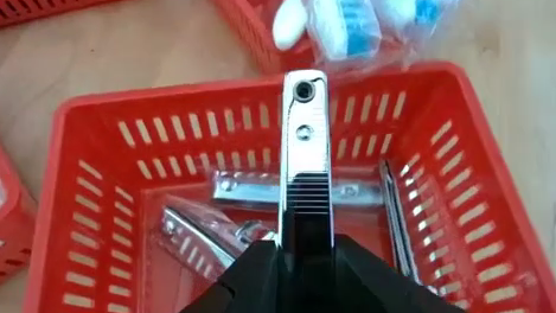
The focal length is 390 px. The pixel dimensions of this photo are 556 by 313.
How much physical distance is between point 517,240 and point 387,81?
71 millimetres

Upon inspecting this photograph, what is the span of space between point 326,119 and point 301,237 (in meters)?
0.03

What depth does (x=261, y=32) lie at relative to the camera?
16.0 centimetres

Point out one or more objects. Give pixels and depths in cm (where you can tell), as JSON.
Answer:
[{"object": "red mesh basket", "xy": [76, 200]}, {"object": "chrome nail clipper", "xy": [304, 166], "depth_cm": 10.5}]

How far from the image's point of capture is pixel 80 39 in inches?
9.32

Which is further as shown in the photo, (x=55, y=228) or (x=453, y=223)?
(x=453, y=223)

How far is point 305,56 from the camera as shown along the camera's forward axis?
15.6 centimetres

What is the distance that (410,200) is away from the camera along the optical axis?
17.3 cm

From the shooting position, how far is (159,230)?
174 mm

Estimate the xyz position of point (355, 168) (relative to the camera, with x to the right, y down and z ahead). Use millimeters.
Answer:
(37, 6, 186)

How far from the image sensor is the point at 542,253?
11.8 centimetres

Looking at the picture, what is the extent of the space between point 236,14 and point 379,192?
0.11m

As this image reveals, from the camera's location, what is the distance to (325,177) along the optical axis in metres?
0.10

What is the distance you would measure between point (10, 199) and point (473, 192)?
6.42 inches

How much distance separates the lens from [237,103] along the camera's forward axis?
0.15 metres

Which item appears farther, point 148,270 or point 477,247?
point 148,270

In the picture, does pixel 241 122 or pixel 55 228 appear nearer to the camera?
pixel 55 228

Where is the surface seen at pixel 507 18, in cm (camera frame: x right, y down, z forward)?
(14.3, -8.6, 24.6)
